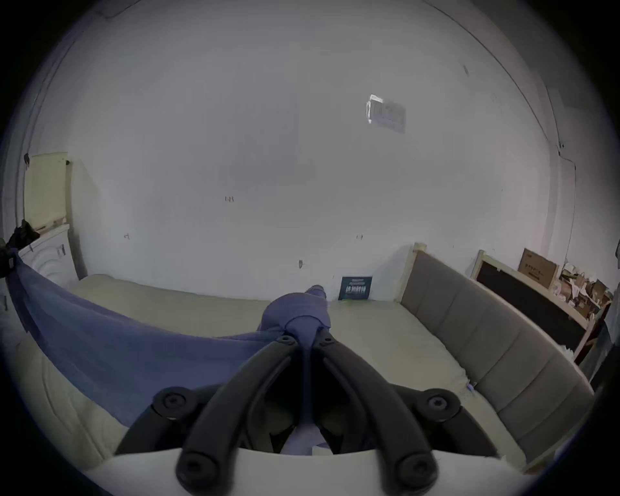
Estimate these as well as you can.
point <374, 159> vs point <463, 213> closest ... Point <374, 159>.
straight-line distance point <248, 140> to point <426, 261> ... 96.8 cm.
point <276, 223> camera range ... 77.6 cm.
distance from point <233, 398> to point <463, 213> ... 138.7 cm.
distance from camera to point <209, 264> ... 78.5 cm.
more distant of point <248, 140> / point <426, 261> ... Point <426, 261>.
